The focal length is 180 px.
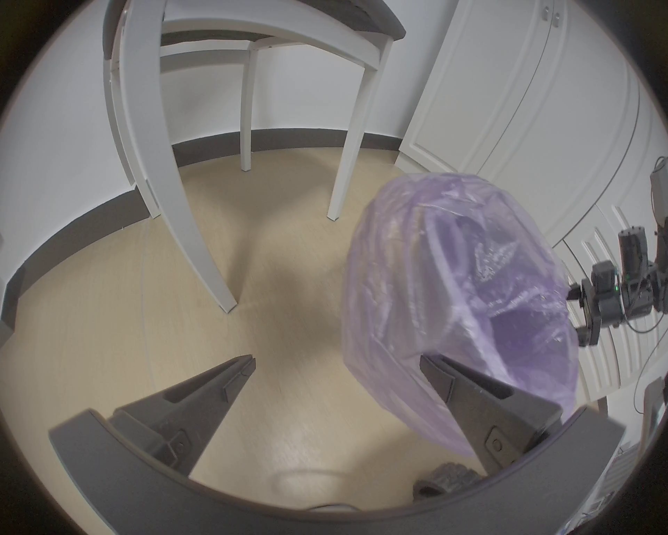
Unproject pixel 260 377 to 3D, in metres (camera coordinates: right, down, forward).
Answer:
(-0.109, 0.164, 0.236)

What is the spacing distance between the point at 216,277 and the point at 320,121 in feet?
2.731

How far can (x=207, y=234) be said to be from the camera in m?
0.363

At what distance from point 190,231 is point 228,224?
0.284 metres

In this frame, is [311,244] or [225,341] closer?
[225,341]

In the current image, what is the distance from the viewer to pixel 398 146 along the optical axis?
1.031m

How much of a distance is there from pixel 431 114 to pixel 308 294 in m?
0.895

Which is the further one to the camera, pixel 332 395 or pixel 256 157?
pixel 256 157

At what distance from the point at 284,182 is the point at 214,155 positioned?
340 millimetres

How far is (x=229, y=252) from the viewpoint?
0.350 meters

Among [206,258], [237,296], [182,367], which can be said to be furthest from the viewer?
[237,296]

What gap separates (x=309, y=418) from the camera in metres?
0.215

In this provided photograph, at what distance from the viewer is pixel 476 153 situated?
1.661 ft

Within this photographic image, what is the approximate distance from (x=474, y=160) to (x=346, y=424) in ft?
2.964

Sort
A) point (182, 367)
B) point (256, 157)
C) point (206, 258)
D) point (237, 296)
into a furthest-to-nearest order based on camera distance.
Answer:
point (256, 157) > point (237, 296) > point (182, 367) > point (206, 258)

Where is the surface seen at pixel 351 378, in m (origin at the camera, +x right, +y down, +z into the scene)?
(0.031, 0.179, 0.266)

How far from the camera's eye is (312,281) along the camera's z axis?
14.00 inches

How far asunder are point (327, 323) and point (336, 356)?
0.060m

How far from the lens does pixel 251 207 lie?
44.2 centimetres

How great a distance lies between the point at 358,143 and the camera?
12.64 inches

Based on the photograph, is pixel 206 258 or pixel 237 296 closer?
pixel 206 258

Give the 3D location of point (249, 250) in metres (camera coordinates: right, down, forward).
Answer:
(-0.178, -0.037, 0.364)

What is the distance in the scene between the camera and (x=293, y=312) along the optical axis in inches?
12.17
